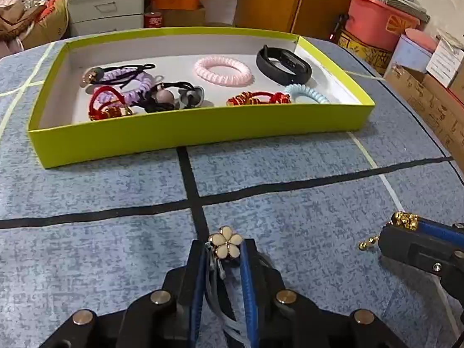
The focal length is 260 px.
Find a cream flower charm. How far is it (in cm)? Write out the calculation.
Pixel: (226, 241)
Opposite edges: (214, 254), (239, 234)
Size in the image = sqrt((239 - 214)**2 + (254 - 234)**2) = 32 px
Physical size ~ 1.5 cm
Distance from the camera = focal length * physical size / size in the image = 260 * 1.5 / 32 = 12.2 cm
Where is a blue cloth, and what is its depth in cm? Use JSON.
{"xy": [27, 277], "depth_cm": 9.9}
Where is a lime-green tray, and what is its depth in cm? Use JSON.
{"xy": [64, 143], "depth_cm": 13.2}
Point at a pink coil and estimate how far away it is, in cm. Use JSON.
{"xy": [236, 79], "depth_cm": 21.9}
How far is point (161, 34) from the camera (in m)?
0.231
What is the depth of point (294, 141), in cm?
18.9
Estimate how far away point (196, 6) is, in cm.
124.9
